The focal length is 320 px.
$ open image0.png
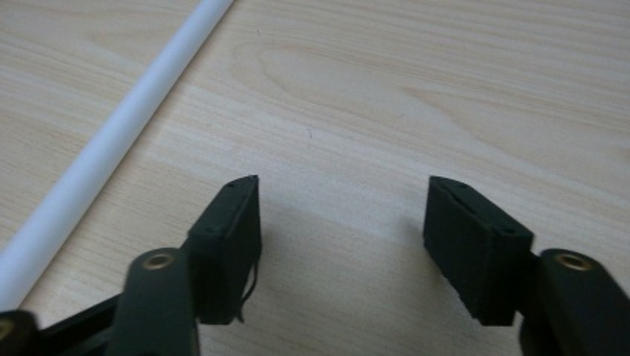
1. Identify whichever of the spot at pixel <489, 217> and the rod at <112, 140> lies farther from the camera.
the rod at <112, 140>
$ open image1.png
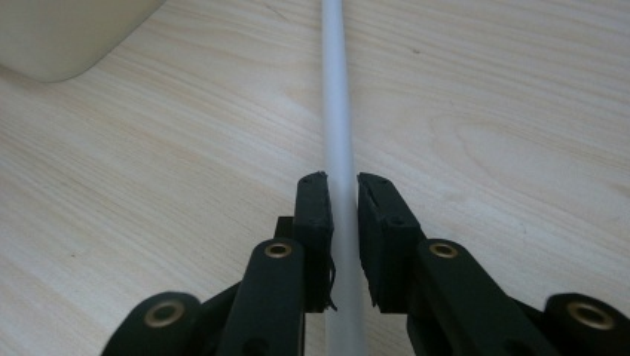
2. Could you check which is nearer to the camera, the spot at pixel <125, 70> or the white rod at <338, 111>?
the white rod at <338, 111>
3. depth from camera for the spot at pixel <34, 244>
143 mm
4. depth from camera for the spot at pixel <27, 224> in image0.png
110 mm
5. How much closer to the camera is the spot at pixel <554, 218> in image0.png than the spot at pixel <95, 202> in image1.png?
38 mm
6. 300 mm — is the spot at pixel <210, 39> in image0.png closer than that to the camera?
yes
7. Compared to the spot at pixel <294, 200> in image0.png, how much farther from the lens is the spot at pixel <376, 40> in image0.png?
42 mm
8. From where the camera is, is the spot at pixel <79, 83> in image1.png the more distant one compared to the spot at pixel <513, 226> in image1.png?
yes
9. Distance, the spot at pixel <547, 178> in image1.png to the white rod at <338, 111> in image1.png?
99 mm
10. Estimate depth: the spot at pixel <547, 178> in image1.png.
144 mm
